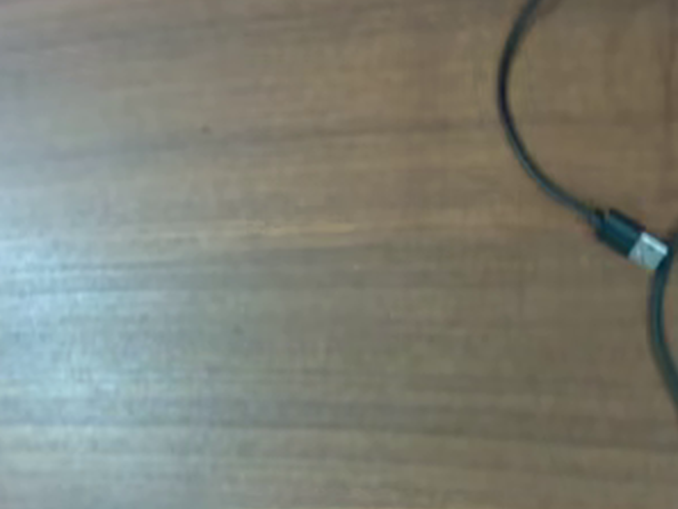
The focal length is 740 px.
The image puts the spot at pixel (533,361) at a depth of 309mm.
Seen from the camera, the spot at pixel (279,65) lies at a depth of 364mm.
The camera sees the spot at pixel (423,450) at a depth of 313mm.
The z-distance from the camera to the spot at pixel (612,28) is 329mm.
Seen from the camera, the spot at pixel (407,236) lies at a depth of 333mm.
